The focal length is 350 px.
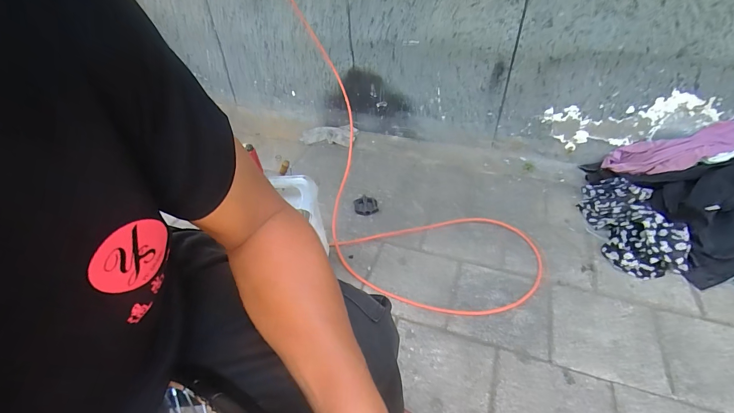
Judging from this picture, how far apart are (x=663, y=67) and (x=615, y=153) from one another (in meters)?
0.355

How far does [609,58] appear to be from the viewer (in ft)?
4.547

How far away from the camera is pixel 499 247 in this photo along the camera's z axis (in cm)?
112.8

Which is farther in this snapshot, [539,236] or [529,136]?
[529,136]

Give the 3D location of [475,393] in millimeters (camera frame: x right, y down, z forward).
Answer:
(241, 417, 773)

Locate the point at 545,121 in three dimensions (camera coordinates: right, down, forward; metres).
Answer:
(0.769, -0.367, 1.499)

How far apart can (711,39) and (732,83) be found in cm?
19.8

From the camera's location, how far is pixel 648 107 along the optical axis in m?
1.410

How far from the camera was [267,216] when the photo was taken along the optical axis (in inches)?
13.22

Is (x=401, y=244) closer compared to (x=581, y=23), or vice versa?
(x=401, y=244)

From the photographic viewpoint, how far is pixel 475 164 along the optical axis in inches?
58.75

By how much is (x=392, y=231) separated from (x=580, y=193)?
0.773m

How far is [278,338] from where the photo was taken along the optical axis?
0.304 m

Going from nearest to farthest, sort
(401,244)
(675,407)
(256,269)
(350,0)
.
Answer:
1. (256,269)
2. (675,407)
3. (401,244)
4. (350,0)

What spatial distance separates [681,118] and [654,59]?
0.874ft

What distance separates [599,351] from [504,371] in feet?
0.834

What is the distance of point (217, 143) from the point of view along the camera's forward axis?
0.939ft

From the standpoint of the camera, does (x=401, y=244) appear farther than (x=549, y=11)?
No

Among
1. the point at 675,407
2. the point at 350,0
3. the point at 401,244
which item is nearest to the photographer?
the point at 675,407

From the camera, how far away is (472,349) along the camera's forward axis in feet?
2.813

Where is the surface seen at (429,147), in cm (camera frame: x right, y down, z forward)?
(28.3, -26.9, 157.5)

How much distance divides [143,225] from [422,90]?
58.94 inches

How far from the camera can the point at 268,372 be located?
1.182 feet
